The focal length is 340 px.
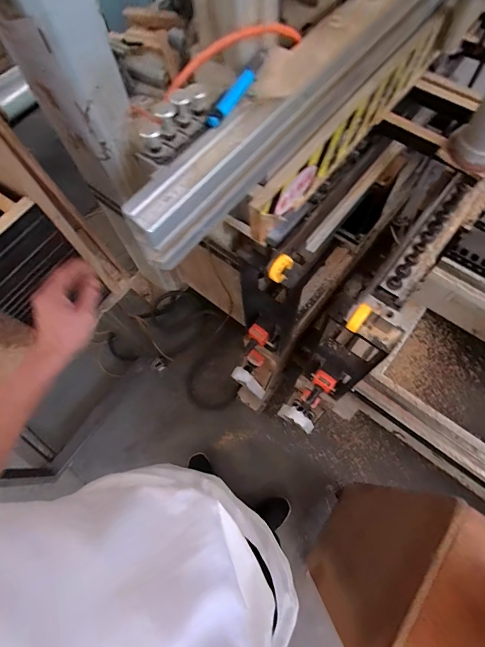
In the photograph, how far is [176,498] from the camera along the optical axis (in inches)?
14.07

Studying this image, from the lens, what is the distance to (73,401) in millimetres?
1564

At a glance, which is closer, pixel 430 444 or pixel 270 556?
pixel 270 556

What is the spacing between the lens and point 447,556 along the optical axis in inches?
20.65

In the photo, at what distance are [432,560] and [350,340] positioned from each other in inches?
21.42

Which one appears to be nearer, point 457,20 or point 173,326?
point 457,20

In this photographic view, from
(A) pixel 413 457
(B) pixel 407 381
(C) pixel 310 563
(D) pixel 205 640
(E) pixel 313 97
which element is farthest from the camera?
(B) pixel 407 381

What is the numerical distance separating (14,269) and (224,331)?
1013 mm

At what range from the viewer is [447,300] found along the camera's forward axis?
4.719 feet

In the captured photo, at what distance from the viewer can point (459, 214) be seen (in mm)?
731

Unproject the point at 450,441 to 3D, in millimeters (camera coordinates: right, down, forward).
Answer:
(687, 390, 1109)

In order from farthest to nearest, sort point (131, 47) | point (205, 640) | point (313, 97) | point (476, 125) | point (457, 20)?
1. point (131, 47)
2. point (457, 20)
3. point (476, 125)
4. point (313, 97)
5. point (205, 640)

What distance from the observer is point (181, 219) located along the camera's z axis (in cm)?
34.4

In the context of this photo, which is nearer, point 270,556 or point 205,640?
point 205,640

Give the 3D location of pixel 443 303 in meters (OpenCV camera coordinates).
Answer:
(0.871, -0.086, 1.467)

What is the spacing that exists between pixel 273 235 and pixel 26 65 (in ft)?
2.709

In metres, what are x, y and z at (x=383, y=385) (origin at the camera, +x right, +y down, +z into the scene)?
(0.502, 0.221, 1.202)

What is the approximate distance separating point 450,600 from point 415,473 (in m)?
0.979

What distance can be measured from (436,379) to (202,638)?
1.596 meters

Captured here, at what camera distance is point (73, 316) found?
0.488 meters

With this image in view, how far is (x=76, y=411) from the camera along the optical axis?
4.961 ft

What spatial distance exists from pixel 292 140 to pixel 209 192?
13.7cm

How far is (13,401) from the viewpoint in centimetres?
45.2
